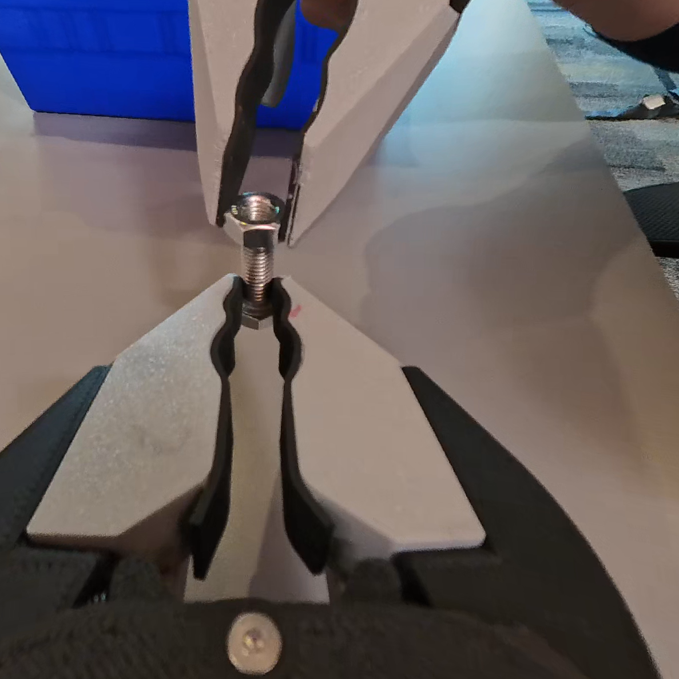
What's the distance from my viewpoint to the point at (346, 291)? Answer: ~24.6 centimeters
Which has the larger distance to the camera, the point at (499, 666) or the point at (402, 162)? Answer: the point at (402, 162)
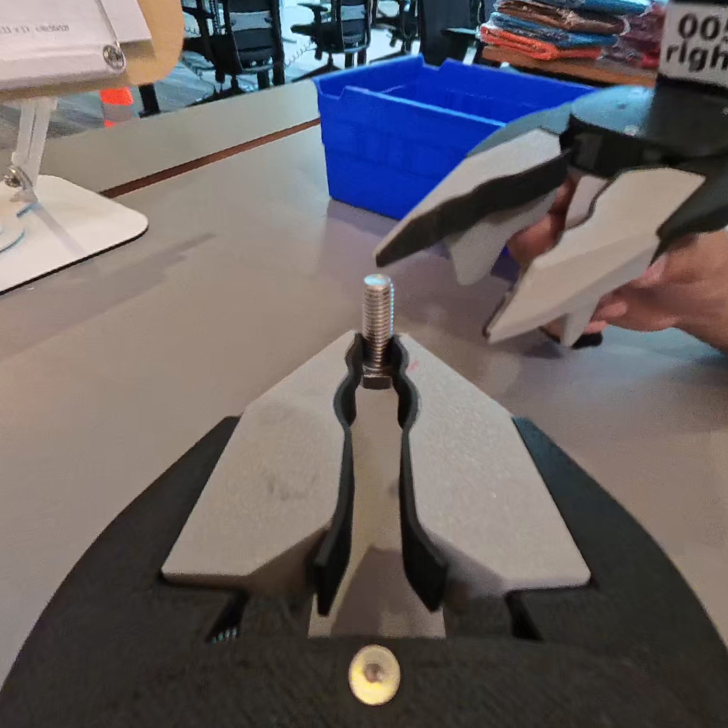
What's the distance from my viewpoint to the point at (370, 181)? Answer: ~40.6 centimeters
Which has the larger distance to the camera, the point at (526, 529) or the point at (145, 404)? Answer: the point at (145, 404)
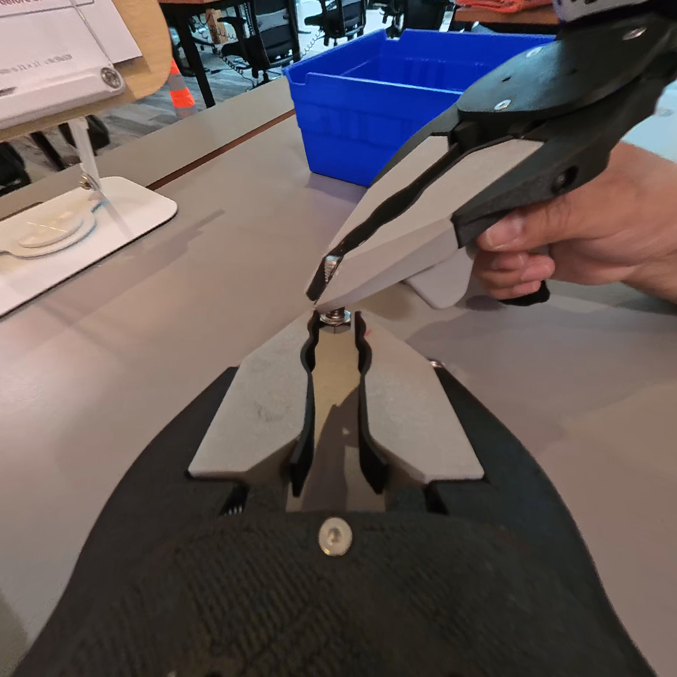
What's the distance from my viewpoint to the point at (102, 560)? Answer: ~5.0 centimeters
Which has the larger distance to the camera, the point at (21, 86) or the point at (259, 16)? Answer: the point at (259, 16)
